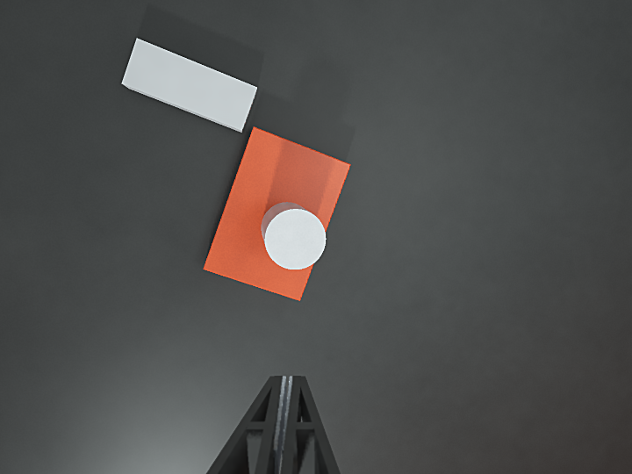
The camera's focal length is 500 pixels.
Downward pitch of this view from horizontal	78°
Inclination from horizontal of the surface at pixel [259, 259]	0°
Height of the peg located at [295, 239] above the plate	4.3 centimeters
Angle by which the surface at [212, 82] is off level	0°
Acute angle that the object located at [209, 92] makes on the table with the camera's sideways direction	21°
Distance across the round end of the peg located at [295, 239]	2.7 centimeters
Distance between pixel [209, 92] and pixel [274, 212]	7.1 centimeters
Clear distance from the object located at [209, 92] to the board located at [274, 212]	0.5 centimeters
